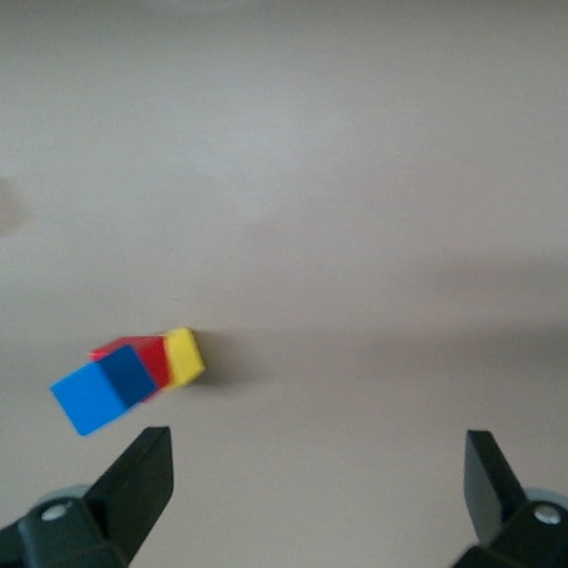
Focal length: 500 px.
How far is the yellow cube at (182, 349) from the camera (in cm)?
52.7
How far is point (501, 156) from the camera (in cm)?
47.4
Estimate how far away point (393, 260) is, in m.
0.500
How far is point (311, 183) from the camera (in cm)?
50.0
